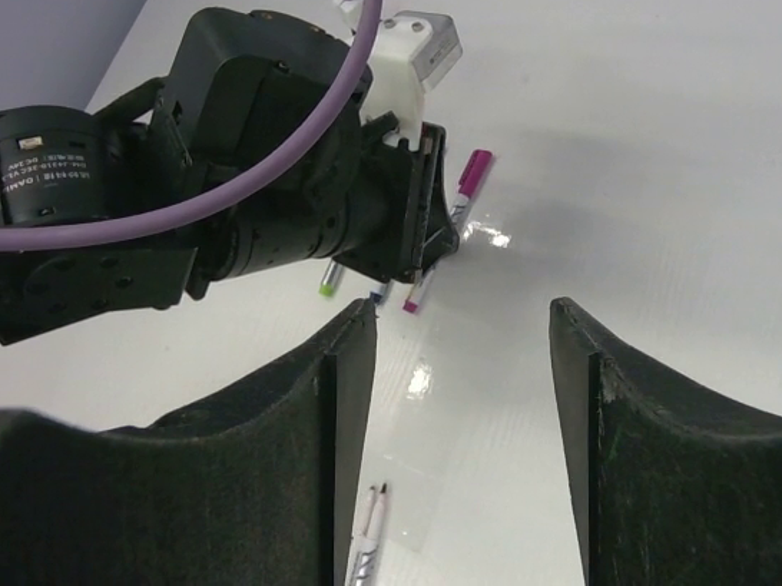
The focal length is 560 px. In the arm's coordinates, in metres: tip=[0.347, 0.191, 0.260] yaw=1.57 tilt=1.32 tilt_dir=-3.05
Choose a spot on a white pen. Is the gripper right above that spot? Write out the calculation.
White pen: at (368, 542)
Going straight down, the gripper lands at: (597, 416)
Offset right in the image ~ -0.158 m
Offset up in the image ~ -0.075 m
Image right, in the arm's axes = (cos(yaw), sin(yaw)) = (cos(1.57), sin(1.57)) = (0.001, 1.000)
Image up, in the arm's axes = (-sin(yaw), cos(yaw)) = (-1.000, 0.001)
Move = offset right * image right + offset up * image up = -0.158 * (0.001, 1.000) + (-0.075) * (-1.000, 0.001) = (0.075, -0.158) m
Target = tip + move = (0.347, 0.191) + (0.075, -0.158) = (0.422, 0.033) m
Distance to move = sqrt(0.075**2 + (-0.158)**2) = 0.175 m
Lined up (within 0.02 m)? 0.175 >= 0.02, so no
